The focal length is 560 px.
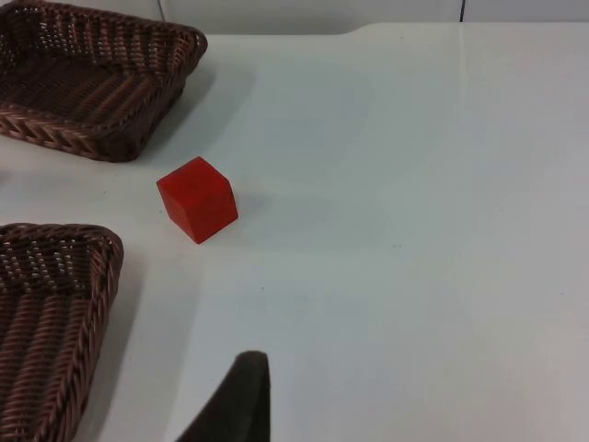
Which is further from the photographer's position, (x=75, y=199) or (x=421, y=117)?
(x=421, y=117)

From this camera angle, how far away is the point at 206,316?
1.508ft

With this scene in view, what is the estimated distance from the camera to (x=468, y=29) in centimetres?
70.5

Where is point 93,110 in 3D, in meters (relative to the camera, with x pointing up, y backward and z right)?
(0.142, -0.634, -0.224)

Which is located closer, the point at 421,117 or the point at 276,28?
the point at 421,117

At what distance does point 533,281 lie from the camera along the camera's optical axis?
1.493 feet

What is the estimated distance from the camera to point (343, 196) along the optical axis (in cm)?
53.5

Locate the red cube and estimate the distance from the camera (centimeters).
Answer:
(198, 199), 48.3 centimeters

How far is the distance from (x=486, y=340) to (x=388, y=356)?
0.074 meters

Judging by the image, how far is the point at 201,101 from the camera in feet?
2.143

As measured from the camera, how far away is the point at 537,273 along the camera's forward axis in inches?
18.09

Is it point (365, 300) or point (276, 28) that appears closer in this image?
point (365, 300)

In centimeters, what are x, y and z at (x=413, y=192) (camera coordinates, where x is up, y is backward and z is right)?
(4.2, -53.0, 11.4)

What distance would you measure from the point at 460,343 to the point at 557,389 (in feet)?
0.230

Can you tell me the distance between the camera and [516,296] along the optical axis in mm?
447

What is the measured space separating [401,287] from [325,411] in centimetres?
12.3

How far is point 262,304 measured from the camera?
46.2cm

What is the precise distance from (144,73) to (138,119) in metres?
0.151
